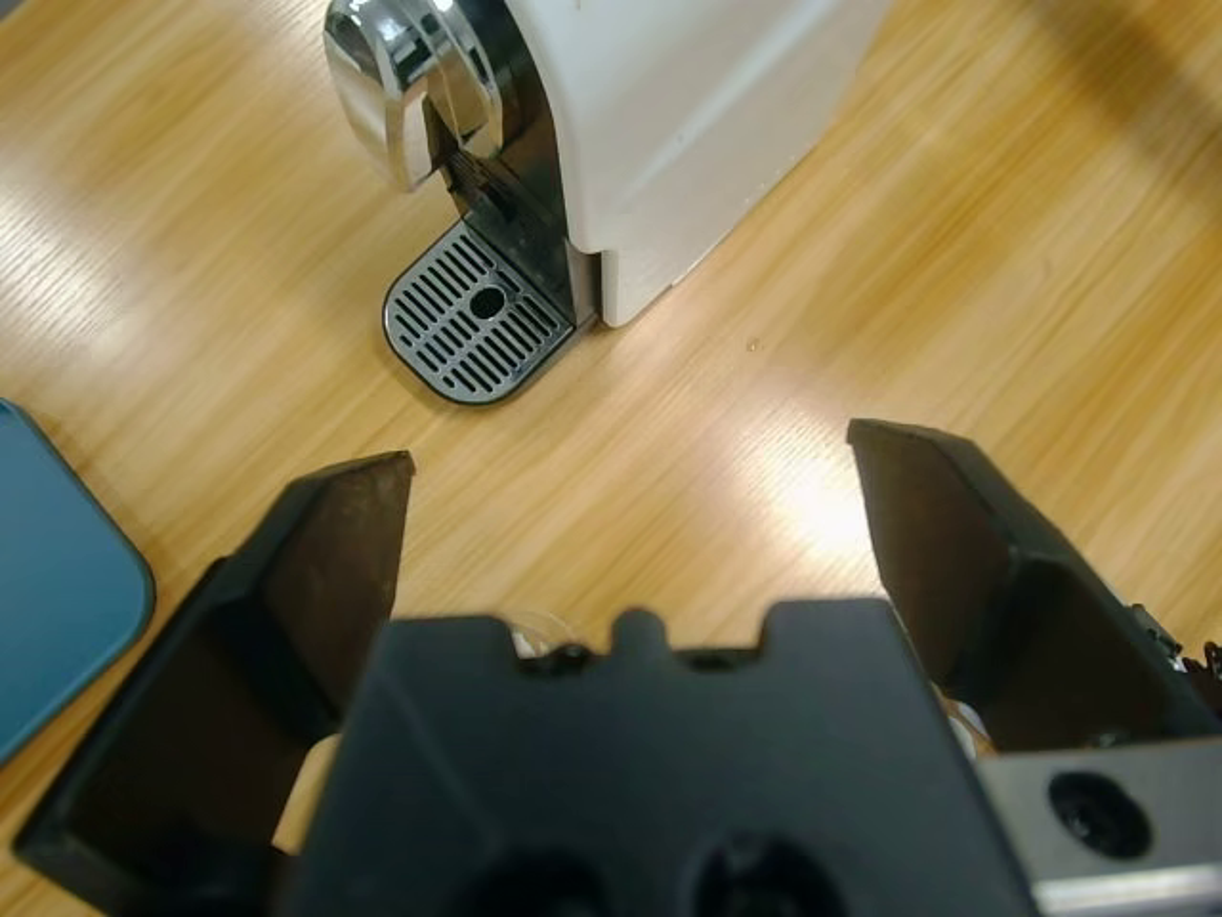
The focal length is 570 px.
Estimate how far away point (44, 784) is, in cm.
28.4
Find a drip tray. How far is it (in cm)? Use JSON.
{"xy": [476, 325], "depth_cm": 29.3}
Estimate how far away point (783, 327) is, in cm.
32.5
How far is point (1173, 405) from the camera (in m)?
0.33
